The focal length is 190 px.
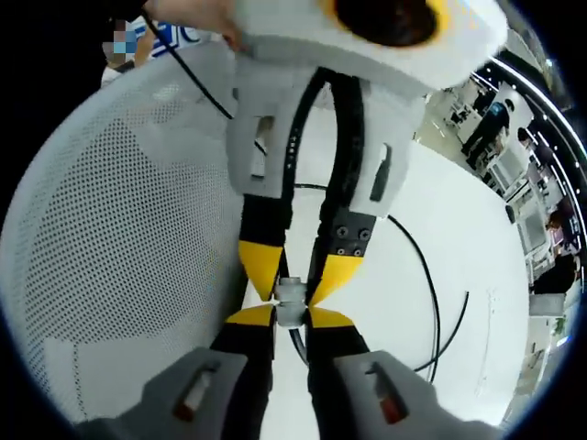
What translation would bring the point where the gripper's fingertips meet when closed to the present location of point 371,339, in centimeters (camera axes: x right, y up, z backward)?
(10.1, -9.5, -8.7)

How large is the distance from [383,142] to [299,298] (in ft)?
0.302

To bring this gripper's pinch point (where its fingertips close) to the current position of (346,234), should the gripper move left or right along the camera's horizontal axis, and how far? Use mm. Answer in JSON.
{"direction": "right", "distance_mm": 20}

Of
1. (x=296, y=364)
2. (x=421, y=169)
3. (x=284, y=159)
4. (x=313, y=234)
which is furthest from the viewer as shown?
(x=421, y=169)

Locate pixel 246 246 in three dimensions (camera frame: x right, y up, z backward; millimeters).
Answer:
(-22, -10, -88)

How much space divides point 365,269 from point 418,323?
13.5cm

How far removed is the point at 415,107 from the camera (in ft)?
0.202

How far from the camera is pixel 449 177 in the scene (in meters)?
0.430

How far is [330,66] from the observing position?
5.3cm

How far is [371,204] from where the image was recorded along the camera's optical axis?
0.267 feet

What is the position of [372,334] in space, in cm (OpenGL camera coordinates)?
(10.8, -15.1, -21.7)

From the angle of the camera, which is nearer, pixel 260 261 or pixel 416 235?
pixel 260 261

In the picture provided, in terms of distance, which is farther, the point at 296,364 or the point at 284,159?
the point at 296,364

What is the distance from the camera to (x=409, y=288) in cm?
25.5

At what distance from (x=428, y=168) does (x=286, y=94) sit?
527 millimetres

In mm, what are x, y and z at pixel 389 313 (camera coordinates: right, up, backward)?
(138, -130, -233)

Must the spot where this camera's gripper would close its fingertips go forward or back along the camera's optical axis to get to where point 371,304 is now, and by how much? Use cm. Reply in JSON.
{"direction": "forward", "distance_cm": 11.2}

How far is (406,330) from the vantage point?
0.222 m

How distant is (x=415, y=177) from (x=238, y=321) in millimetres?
462

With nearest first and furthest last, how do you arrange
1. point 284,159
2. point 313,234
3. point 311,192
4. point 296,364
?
point 284,159
point 296,364
point 313,234
point 311,192

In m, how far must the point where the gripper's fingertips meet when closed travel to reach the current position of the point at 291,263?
0.125

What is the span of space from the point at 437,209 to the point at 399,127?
1.313 feet

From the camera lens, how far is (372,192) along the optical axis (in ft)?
0.276

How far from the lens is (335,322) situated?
0.087 meters

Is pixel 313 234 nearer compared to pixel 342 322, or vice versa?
pixel 342 322

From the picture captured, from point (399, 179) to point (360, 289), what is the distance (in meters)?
0.207

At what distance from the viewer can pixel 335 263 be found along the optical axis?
9.3 centimetres
